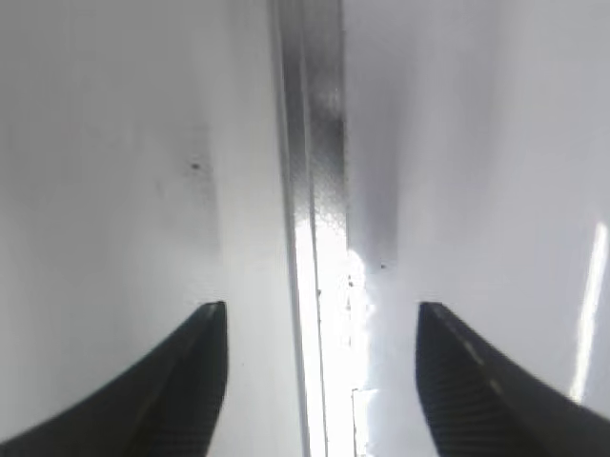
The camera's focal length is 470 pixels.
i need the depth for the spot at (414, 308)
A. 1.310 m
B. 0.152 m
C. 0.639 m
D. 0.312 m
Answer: B.
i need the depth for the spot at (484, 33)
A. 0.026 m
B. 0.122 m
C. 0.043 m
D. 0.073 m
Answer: B.
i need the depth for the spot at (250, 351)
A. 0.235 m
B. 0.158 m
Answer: B.
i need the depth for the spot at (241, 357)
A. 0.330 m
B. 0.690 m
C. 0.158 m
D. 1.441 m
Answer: C.
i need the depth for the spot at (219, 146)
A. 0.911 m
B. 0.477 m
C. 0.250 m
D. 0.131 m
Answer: D.
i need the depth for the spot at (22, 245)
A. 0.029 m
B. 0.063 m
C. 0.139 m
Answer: C.
